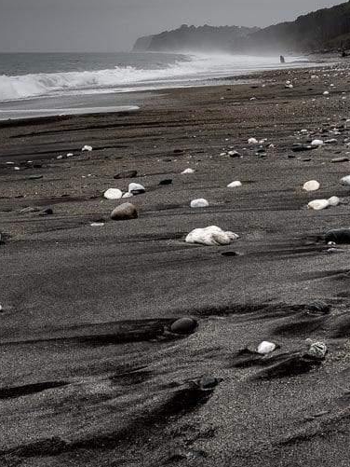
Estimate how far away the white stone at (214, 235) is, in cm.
489.8
